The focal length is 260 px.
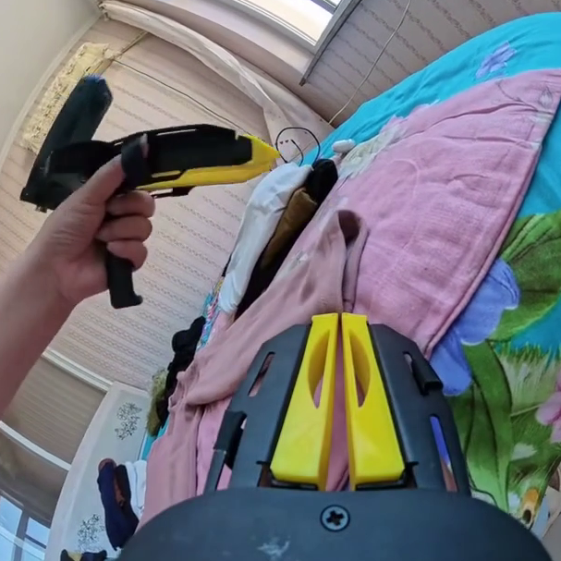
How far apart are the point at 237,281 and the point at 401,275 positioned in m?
0.388

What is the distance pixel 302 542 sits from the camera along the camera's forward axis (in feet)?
0.111

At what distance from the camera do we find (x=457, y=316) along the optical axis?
0.322 ft

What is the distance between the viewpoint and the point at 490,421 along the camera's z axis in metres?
0.078

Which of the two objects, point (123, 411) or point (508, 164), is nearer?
point (508, 164)

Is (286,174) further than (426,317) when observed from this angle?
Yes

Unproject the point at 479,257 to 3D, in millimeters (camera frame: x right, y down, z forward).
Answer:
(91, -14, 98)

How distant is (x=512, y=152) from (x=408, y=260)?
90 millimetres

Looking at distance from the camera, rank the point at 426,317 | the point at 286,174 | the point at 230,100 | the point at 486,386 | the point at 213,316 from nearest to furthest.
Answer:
1. the point at 486,386
2. the point at 426,317
3. the point at 286,174
4. the point at 213,316
5. the point at 230,100

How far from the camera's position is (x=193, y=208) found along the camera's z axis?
5.482 feet

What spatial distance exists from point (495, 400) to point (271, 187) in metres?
0.455

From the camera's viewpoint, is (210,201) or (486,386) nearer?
(486,386)

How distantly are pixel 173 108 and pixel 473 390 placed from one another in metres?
2.026

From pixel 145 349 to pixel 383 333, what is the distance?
2.063 m

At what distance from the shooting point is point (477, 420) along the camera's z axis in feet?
0.264

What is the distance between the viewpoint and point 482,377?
0.273 ft

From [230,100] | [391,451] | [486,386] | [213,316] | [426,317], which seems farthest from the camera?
[230,100]

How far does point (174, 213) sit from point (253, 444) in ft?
5.930

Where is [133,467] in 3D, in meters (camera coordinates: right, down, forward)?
(-0.593, 0.652, 0.745)

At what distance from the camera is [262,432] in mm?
64

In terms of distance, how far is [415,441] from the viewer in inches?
2.09

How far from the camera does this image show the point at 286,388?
78 mm

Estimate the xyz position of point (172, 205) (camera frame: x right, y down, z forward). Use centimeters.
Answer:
(-71.8, -49.4, 164.5)
